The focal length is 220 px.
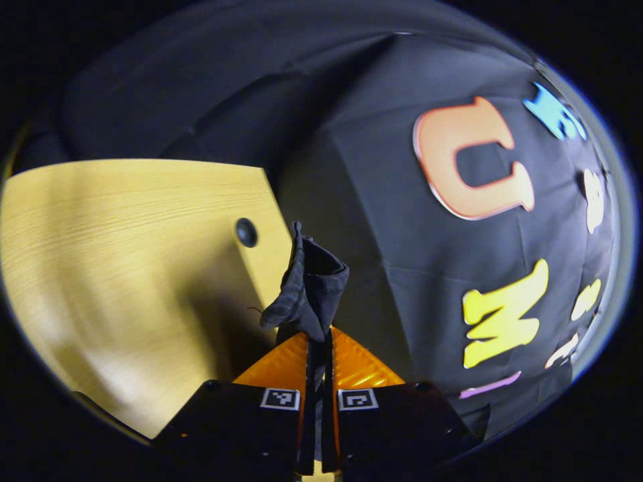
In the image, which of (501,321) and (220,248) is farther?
(501,321)

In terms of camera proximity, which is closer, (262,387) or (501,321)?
(262,387)

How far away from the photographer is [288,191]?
0.456 metres

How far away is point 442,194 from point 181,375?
1.689ft

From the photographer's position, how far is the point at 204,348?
18.3 centimetres

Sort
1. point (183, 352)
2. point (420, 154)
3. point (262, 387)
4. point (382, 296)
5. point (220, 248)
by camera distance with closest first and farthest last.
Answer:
point (262, 387)
point (183, 352)
point (220, 248)
point (420, 154)
point (382, 296)

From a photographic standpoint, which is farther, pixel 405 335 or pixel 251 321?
pixel 405 335

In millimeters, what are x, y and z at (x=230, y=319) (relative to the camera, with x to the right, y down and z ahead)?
(-117, 113, 239)

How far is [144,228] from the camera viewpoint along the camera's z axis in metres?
0.167

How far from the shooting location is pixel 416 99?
331 mm

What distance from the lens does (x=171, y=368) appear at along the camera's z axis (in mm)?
133

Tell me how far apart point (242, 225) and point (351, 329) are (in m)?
0.378

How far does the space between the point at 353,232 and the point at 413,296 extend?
8.14 inches

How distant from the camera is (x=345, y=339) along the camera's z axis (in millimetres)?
123

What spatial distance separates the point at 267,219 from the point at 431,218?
325 mm

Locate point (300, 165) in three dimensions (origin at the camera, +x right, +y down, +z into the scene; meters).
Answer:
(-0.045, -0.182, 0.430)

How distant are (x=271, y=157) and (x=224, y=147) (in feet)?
0.502

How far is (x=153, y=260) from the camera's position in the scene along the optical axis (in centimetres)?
16.9

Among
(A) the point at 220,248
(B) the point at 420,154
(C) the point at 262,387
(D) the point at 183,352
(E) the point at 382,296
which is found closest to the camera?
(C) the point at 262,387

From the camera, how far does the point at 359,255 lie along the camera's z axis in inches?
16.90

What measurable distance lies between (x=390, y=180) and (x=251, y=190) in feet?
0.881

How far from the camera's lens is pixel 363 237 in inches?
16.43

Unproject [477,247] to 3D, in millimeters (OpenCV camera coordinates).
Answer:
(330, 13, 368)
